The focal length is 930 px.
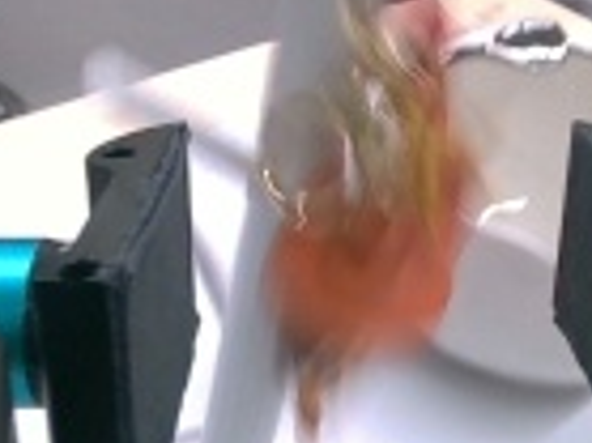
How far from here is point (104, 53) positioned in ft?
5.568

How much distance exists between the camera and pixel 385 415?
0.310 m

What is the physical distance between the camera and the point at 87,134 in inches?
17.03

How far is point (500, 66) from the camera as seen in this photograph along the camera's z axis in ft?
1.054

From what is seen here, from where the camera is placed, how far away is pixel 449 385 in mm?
326

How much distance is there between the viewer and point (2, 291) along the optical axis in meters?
0.084

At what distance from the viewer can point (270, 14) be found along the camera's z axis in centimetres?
197.2

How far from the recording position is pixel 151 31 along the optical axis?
5.887 feet

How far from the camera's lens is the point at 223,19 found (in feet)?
6.245

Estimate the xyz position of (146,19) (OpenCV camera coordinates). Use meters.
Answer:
(-0.298, -0.406, 1.831)
